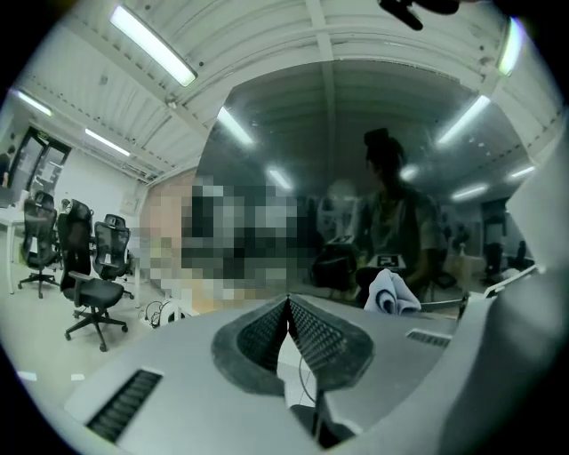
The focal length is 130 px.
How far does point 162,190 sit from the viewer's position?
2712 millimetres

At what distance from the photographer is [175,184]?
8.011ft

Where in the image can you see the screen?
[356,179]

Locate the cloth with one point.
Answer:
(390, 293)

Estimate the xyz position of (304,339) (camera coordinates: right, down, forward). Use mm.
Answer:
(14, 81, 82)

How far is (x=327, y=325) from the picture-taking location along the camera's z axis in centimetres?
6.6

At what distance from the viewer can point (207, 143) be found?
33.6 centimetres

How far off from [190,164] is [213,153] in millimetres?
2786

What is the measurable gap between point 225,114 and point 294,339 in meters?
0.565

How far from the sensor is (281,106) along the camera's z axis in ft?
0.863

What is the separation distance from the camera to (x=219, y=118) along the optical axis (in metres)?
0.343

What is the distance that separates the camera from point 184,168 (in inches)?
92.99

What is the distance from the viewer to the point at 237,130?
0.310 m

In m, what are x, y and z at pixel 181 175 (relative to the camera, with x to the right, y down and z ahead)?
(-2.288, -1.194, 2.425)
